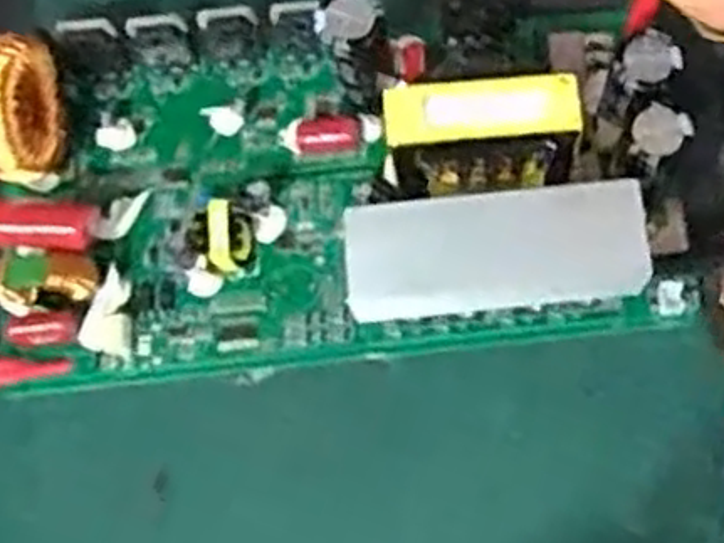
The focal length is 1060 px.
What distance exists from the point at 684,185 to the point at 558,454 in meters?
0.08

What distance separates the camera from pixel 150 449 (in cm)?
29.8

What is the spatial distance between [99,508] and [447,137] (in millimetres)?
136

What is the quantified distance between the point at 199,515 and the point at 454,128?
0.408 feet

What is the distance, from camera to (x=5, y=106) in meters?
0.28

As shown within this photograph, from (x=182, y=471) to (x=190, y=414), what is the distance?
0.01 m

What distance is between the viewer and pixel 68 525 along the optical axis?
29.5 centimetres

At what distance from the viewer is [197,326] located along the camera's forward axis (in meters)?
0.30

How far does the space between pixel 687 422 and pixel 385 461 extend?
0.08 m

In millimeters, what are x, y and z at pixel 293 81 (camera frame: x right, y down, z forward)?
(-20, -56, 314)

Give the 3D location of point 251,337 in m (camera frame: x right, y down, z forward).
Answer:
(-0.030, 0.018, 0.295)

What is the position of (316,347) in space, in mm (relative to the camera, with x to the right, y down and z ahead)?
(-12, 20, 293)

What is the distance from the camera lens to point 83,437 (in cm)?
29.9

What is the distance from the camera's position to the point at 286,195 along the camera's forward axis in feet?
1.00

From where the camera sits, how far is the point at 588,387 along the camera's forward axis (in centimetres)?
29.1

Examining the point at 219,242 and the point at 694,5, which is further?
the point at 219,242

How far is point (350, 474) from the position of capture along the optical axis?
293mm

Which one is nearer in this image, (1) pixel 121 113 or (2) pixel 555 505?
(2) pixel 555 505

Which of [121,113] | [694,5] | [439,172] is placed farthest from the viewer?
[121,113]

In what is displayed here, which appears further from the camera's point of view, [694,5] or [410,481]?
[410,481]

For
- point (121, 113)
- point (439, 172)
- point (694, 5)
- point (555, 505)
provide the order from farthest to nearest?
point (121, 113), point (555, 505), point (439, 172), point (694, 5)

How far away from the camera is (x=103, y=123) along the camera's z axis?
0.31 m

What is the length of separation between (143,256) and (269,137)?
48 mm
